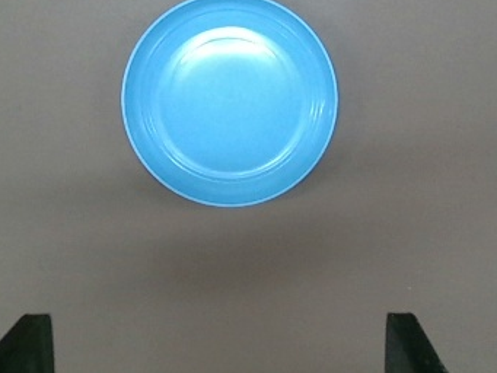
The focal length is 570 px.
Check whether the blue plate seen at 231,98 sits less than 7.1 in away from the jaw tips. No
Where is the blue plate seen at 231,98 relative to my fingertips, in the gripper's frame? Left by 0.6 in / up by 1.7 in / forward by 14.8 in
